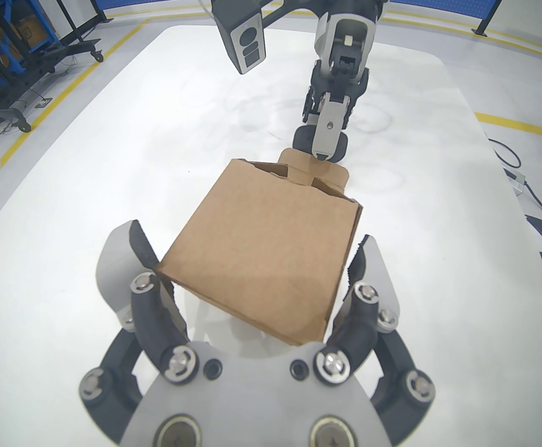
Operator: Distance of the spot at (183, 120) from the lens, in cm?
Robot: 27.4 centimeters
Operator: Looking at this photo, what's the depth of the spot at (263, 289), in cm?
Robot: 9.3 centimeters
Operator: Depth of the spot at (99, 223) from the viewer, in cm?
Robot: 20.1 centimeters
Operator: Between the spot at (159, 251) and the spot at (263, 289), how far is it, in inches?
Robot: 5.3 inches
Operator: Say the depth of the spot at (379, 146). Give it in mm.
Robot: 251 millimeters
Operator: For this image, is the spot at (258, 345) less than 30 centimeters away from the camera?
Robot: Yep
